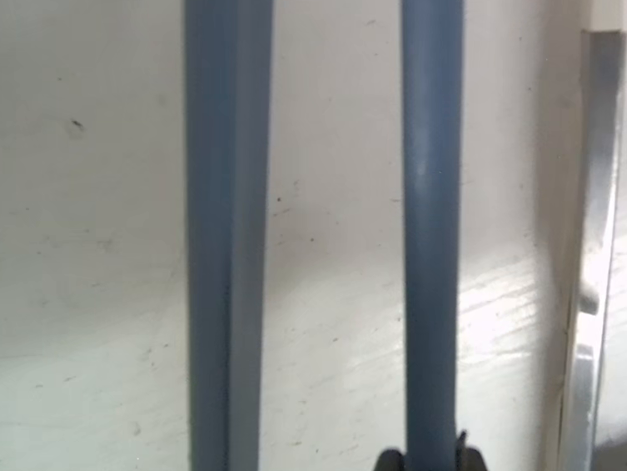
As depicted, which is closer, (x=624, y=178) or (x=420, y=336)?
(x=420, y=336)

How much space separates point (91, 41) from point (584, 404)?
5.53 inches

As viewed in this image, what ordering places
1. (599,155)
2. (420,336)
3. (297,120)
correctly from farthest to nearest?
(297,120) → (599,155) → (420,336)

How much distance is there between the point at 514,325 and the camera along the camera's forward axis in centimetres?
14.0

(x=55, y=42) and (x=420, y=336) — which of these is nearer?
(x=420, y=336)

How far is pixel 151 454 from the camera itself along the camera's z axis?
0.563ft

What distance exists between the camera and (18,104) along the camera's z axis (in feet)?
0.484

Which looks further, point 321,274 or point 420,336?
point 321,274

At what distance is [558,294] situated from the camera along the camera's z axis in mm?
134

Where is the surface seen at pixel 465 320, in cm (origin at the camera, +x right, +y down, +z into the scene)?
(3.9, 2.0, 14.2)

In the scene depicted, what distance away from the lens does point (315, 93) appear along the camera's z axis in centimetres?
13.2

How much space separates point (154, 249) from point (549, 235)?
0.322 ft

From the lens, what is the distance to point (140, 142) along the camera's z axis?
0.473 ft

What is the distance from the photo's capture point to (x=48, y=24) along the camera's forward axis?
0.140 m

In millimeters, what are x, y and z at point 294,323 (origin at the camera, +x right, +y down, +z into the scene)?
(-3, 20, 152)

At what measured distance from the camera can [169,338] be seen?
160mm

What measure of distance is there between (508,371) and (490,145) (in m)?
0.057

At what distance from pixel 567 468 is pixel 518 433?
18mm

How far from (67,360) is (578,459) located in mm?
131

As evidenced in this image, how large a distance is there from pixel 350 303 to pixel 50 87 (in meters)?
0.086

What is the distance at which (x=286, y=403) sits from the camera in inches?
6.29

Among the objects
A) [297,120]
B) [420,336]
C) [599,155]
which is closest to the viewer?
[420,336]

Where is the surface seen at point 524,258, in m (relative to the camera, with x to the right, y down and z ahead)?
(0.052, 0.006, 0.133)
